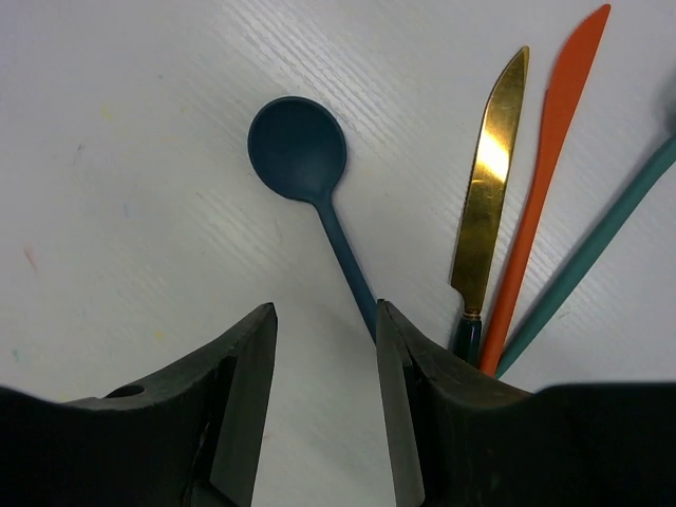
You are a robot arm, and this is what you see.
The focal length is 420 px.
Prompt: Would it be false to say the small plastic spoon seen at [298, 148] is to the right of the gold-bladed knife seen at [488, 180] from the camera's view?
[a] no
[b] yes
Response: [b]

Prompt: Starting your eye at the small plastic spoon seen at [298, 148] in the image and moving it to the gold-bladed knife seen at [488, 180], does your gaze move right or left?
[a] left
[b] right
Response: [b]

